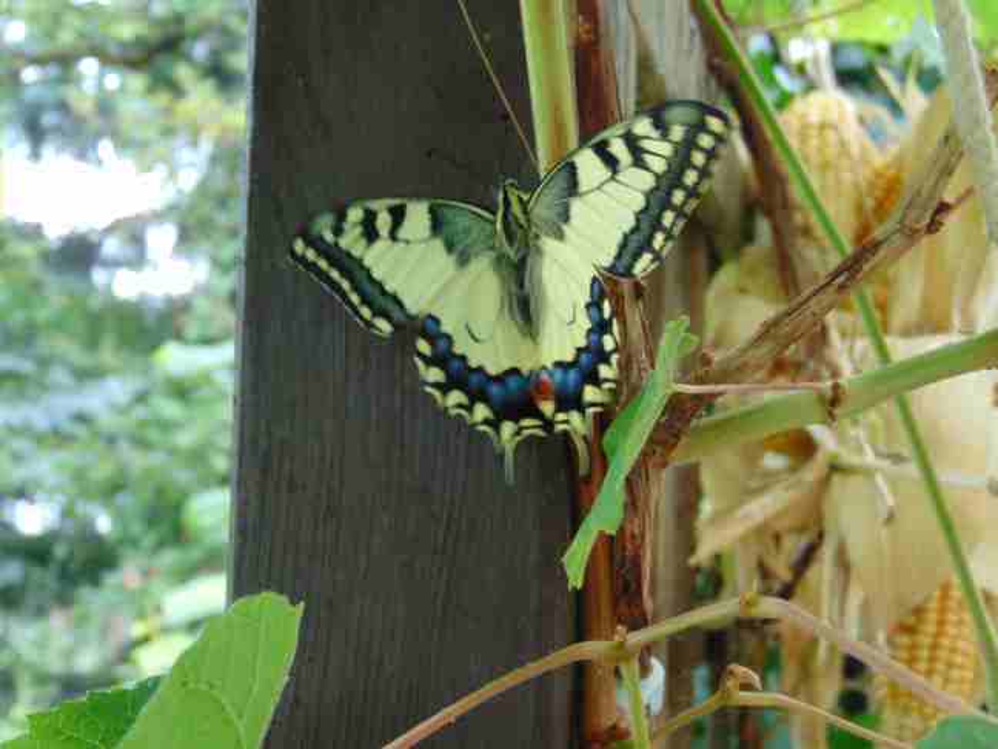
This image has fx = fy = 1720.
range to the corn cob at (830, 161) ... 49.8 centimetres
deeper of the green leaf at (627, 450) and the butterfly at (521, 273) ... the butterfly
